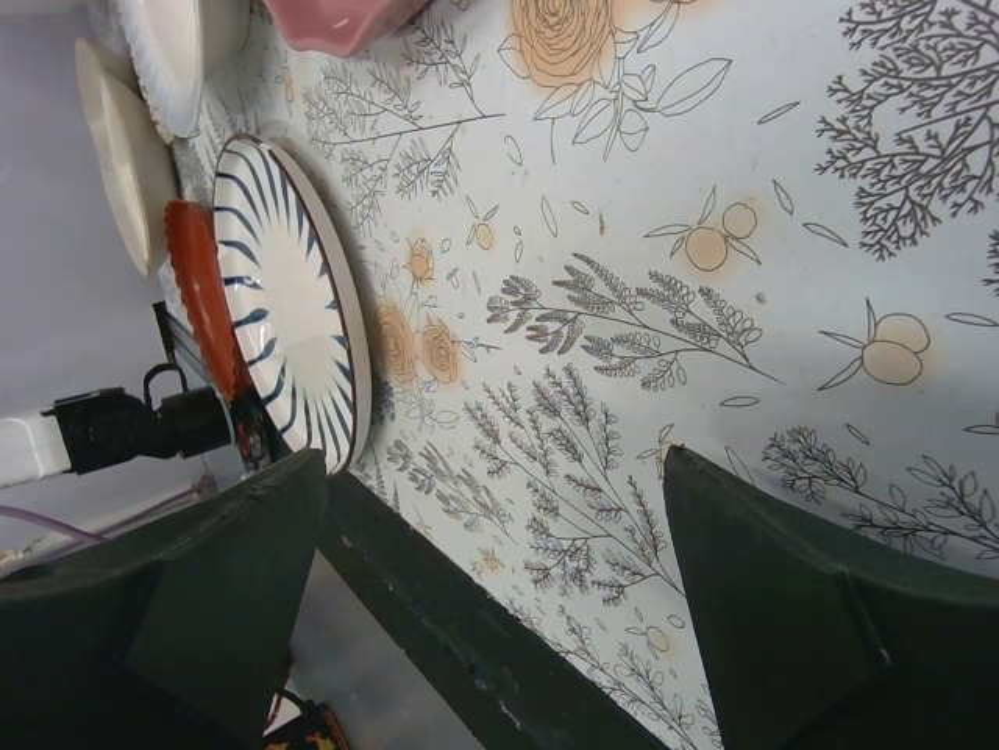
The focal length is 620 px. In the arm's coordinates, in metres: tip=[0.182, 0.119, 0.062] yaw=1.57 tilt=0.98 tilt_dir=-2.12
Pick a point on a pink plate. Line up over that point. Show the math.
Pink plate: pixel (334, 27)
Going straight down, the gripper lands at: (638, 401)
Error right in the picture ≈ -0.138 m
Error up in the picture ≈ 0.106 m
Picture right, in the arm's axes = (cos(yaw), sin(yaw)) = (cos(1.57), sin(1.57)) = (0.001, 1.000)
Picture up, in the arm's axes = (-sin(yaw), cos(yaw)) = (-1.000, 0.001)
Move = error right × picture right + error up × picture up = -0.138 × (0.001, 1.000) + 0.106 × (-1.000, 0.001) = (-0.106, -0.138) m
Target = tip + move = (0.182, 0.119) + (-0.106, -0.138) = (0.076, -0.019) m
Length of the move = √((-0.106)² + (-0.138)²) = 0.174 m
Lined up already (within 0.02 m)? 0.174 ≥ 0.02, so no
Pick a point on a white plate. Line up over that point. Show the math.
White plate: pixel (286, 272)
Going straight down, the gripper lands at: (638, 401)
Error right in the picture ≈ -0.258 m
Error up in the picture ≈ -0.011 m (measured in the arm's xy plane; from this camera angle, the point appears above the landing spot)
Picture right, in the arm's axes = (cos(yaw), sin(yaw)) = (cos(1.57), sin(1.57)) = (0.001, 1.000)
Picture up, in the arm's axes = (-sin(yaw), cos(yaw)) = (-1.000, 0.001)
Move = error right × picture right + error up × picture up = -0.258 × (0.001, 1.000) + (-0.011) × (-1.000, 0.001) = (0.011, -0.258) m
Target = tip + move = (0.182, 0.119) + (0.011, -0.258) = (0.193, -0.139) m
Length of the move = √(0.011² + (-0.258)²) = 0.258 m
Lined up already (within 0.02 m)? 0.258 ≥ 0.02, so no
